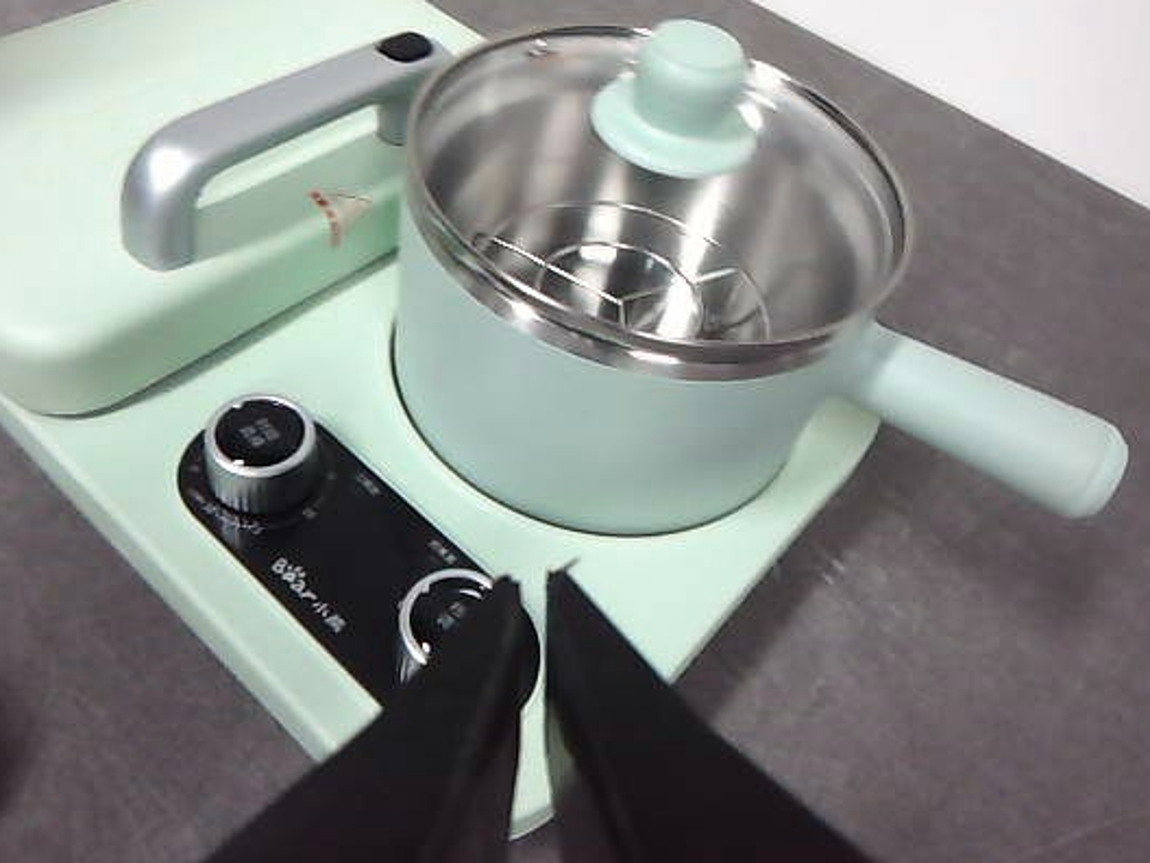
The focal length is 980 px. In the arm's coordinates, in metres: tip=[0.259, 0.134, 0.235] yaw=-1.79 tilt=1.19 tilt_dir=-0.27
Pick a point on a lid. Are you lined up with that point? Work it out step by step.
Lid: pixel (639, 195)
Going straight down, the gripper lands: below the picture
Offset right in the picture: about 0.052 m
Offset up in the picture: about 0.246 m
Picture right, in the arm's axes = (cos(yaw), sin(yaw)) = (cos(-1.79), sin(-1.79)) = (-0.217, -0.976)
Picture up, in the arm's axes = (-sin(yaw), cos(yaw)) = (0.976, -0.217)
Move = offset right * picture right + offset up * picture up = 0.052 * (-0.217, -0.976) + 0.246 * (0.976, -0.217) = (0.229, -0.104) m
Goal = tip + move = (0.259, 0.134) + (0.229, -0.104) = (0.488, 0.030) m
Distance to move = sqrt(0.229^2 + (-0.104)^2) = 0.252 m
Lined up (within 0.02 m)? 0.252 >= 0.02, so no
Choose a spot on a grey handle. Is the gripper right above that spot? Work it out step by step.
Grey handle: pixel (194, 147)
Going straight down, the gripper lands: below the picture
Offset right in the picture: about -0.098 m
Offset up in the picture: about 0.200 m
Picture right, in the arm's axes = (cos(yaw), sin(yaw)) = (cos(-1.79), sin(-1.79)) = (-0.217, -0.976)
Picture up, in the arm's axes = (-sin(yaw), cos(yaw)) = (0.976, -0.217)
Move = offset right * picture right + offset up * picture up = -0.098 * (-0.217, -0.976) + 0.200 * (0.976, -0.217) = (0.216, 0.052) m
Goal = tip + move = (0.259, 0.134) + (0.216, 0.052) = (0.475, 0.186) m
Distance to move = sqrt(0.216^2 + 0.052^2) = 0.222 m
Lined up (within 0.02 m)? 0.222 >= 0.02, so no
